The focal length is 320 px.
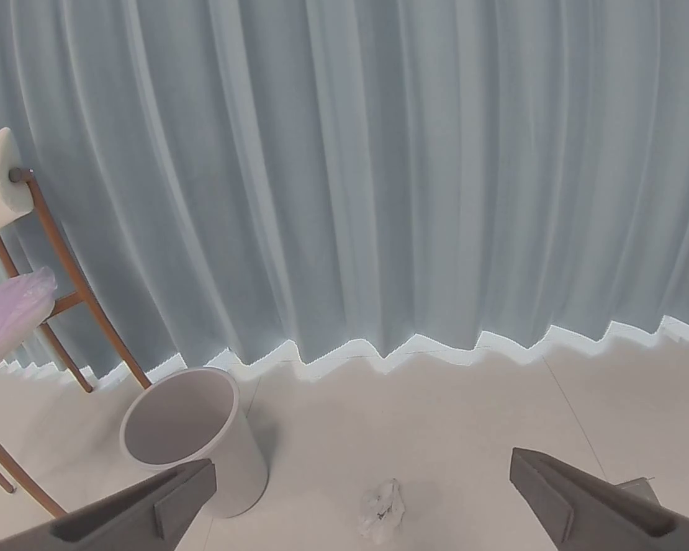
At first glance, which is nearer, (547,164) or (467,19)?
(467,19)

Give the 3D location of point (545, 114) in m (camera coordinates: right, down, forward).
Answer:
(0.397, -0.333, 0.546)

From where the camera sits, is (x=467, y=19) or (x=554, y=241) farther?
(x=554, y=241)

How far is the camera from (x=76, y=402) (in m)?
0.858

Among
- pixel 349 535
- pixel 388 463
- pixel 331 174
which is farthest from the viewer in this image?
pixel 331 174

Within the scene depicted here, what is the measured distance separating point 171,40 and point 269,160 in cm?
34.6

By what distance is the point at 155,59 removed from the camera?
554mm

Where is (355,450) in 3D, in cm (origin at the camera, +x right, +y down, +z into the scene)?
(2.2, 37.0, 62.4)

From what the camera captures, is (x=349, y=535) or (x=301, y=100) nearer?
(x=349, y=535)

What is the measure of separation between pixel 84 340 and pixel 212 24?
97.9 cm

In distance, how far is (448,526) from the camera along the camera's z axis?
44.3 cm

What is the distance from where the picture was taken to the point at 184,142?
2.179ft

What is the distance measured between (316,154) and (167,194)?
391 millimetres

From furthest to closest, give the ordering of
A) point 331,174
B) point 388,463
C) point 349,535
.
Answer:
point 331,174 → point 388,463 → point 349,535

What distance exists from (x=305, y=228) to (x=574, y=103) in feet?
2.124

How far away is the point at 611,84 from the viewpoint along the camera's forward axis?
0.494 meters

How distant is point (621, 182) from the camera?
59.0 cm

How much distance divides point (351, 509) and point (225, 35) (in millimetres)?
937

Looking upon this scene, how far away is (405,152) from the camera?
664mm

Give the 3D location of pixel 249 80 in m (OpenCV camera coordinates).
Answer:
(-0.185, -0.380, 0.569)

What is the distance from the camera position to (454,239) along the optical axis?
724 millimetres

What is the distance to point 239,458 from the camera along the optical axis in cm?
51.2

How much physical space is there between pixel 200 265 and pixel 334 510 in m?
0.637
